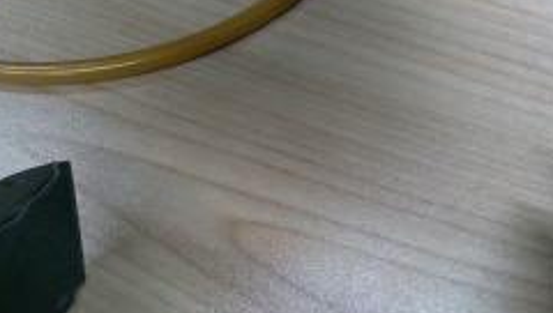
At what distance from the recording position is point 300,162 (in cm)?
10.4

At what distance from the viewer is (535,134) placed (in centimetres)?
10.6

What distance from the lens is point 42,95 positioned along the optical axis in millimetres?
111

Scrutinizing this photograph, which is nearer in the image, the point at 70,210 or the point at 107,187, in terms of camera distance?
the point at 70,210

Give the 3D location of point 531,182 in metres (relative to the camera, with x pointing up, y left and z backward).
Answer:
(-0.005, -0.052, -0.101)

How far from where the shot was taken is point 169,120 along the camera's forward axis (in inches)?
4.25

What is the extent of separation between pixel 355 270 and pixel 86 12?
8.8 centimetres

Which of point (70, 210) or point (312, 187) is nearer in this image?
point (70, 210)

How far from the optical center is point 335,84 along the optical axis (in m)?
0.112

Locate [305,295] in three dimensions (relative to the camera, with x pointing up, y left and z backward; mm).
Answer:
(-25, -5, -91)

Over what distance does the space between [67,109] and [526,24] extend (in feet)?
0.356

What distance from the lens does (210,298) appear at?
9.1 cm

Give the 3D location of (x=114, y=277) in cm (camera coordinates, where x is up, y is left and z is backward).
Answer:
(-2.2, 3.0, -9.3)

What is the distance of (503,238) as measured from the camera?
0.096m

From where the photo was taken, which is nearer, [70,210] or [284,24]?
[70,210]

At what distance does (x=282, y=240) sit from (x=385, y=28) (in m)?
0.058

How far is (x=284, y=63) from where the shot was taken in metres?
0.115

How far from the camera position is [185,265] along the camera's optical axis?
94 millimetres

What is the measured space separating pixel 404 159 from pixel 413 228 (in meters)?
0.015

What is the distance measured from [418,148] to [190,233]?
0.163ft
